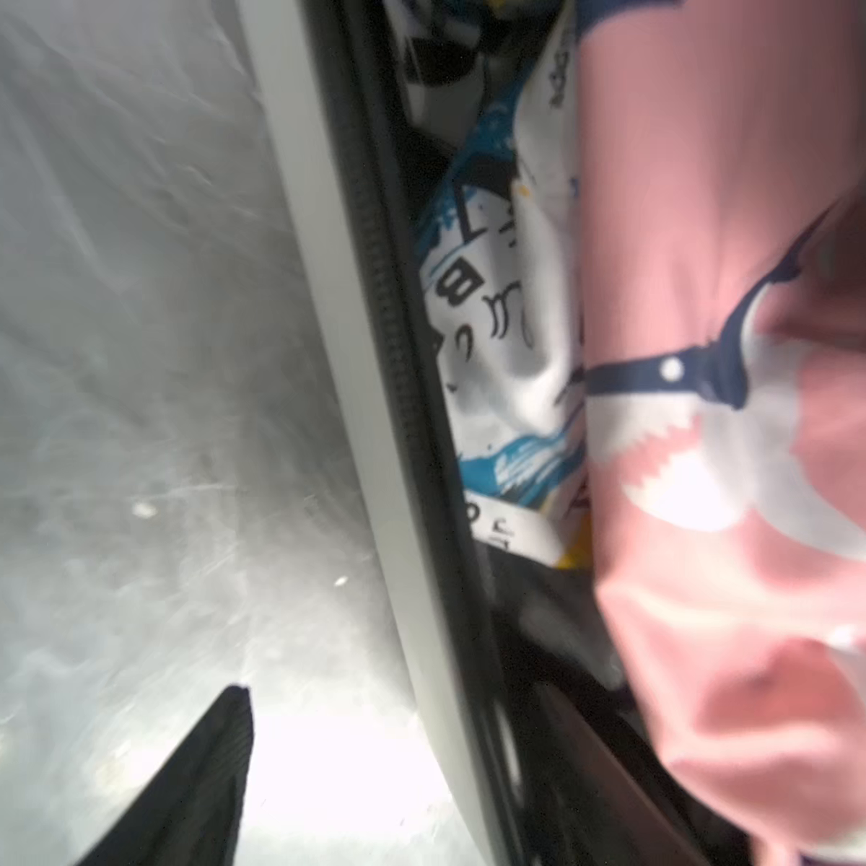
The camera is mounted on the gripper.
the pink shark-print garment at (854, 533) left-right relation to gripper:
Right
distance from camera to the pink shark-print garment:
8 centimeters
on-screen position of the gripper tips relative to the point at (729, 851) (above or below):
Above
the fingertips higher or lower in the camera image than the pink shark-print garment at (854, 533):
Lower
